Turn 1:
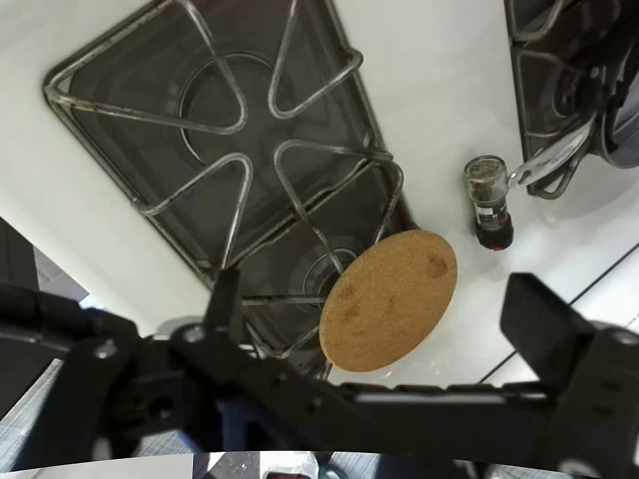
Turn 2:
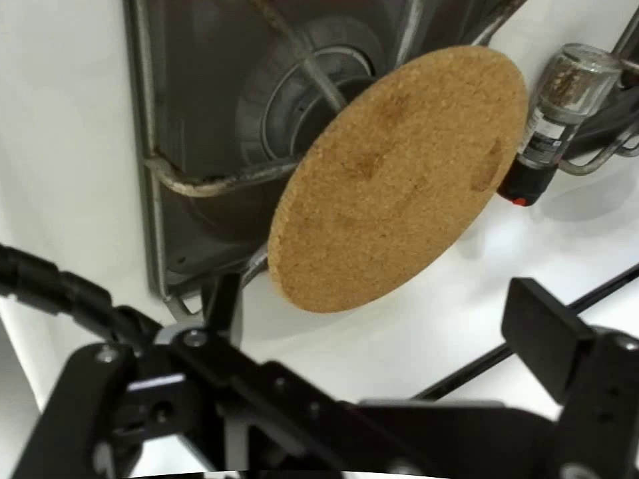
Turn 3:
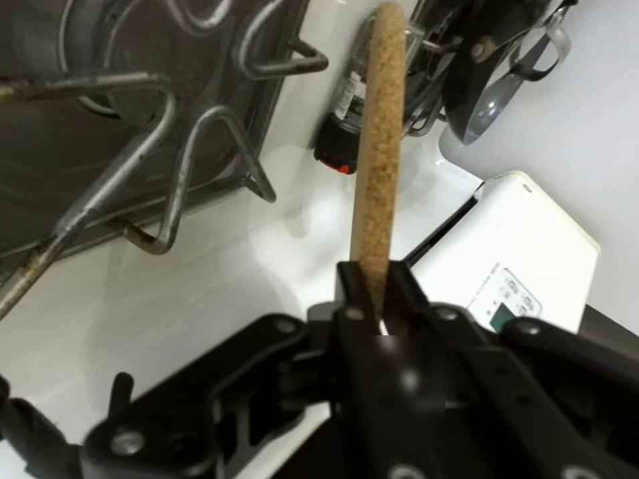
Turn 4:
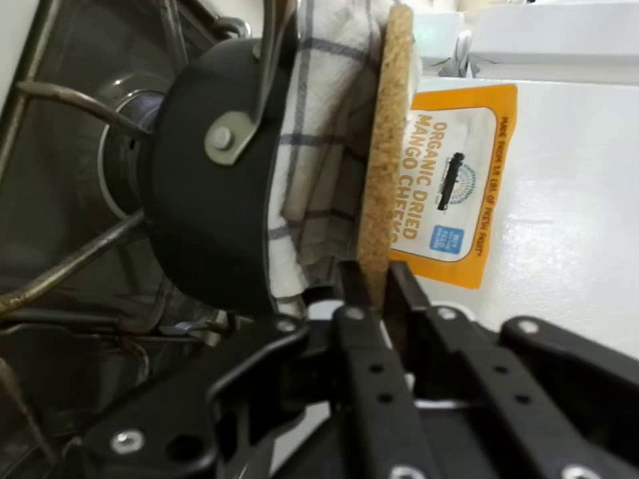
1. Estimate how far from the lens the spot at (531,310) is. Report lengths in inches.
16.9 in
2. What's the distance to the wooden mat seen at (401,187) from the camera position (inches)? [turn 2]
10.8 in
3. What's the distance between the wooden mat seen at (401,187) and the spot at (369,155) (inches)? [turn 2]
1.7 in
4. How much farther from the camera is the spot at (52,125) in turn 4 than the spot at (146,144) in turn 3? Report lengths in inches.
2.2 in
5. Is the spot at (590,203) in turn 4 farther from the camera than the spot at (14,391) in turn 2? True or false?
False
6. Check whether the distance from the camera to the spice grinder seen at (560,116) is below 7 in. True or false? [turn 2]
False
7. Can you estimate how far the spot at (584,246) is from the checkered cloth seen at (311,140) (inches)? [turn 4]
11.9 in
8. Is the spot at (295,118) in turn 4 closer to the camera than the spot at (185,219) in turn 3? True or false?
True
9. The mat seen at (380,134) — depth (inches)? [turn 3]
5.7 in
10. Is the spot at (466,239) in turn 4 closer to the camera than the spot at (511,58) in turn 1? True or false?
True
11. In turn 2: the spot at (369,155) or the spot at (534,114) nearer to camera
The spot at (369,155)
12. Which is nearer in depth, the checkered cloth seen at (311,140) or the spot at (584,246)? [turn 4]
The checkered cloth seen at (311,140)
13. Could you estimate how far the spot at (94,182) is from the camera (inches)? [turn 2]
8.2 in
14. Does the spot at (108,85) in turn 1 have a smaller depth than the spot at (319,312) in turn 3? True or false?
False
